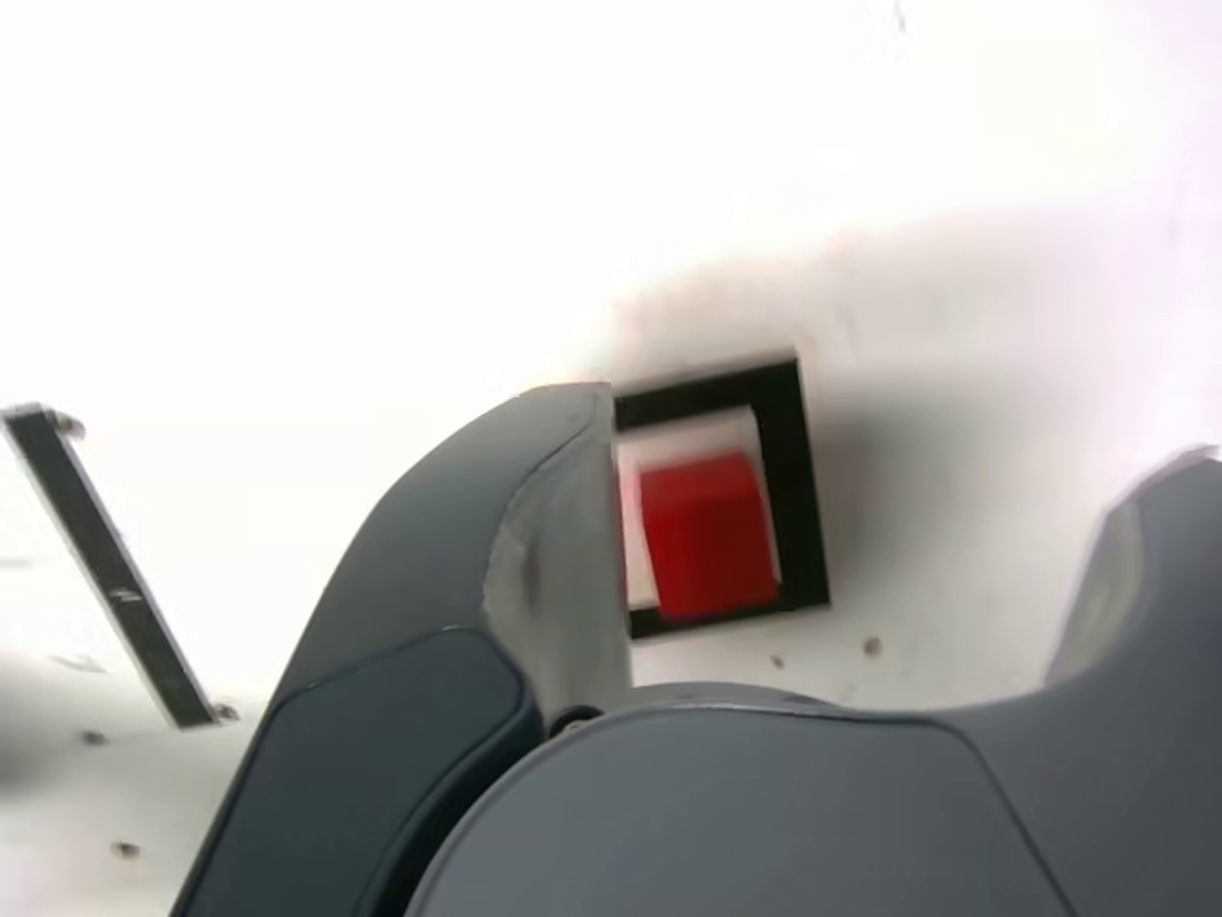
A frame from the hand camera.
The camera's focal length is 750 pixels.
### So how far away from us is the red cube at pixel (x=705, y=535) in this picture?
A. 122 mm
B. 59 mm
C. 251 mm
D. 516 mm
C.

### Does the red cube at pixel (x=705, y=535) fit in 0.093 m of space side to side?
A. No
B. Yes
B.

